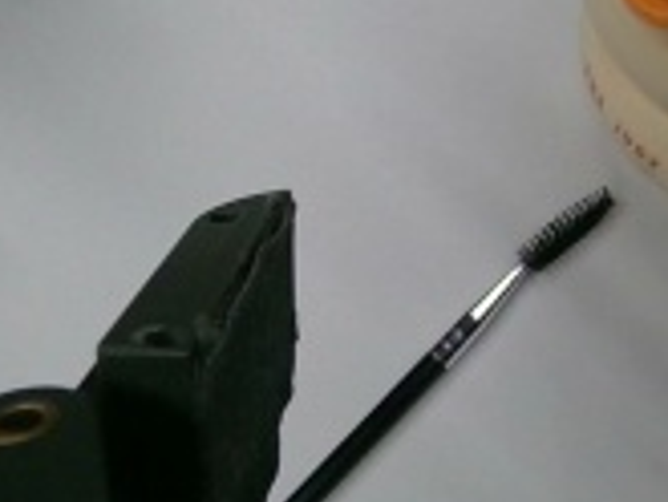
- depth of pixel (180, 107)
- 0.254 meters
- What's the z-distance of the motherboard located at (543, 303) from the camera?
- No motherboard in this image
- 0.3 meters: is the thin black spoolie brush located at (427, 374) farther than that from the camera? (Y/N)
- N
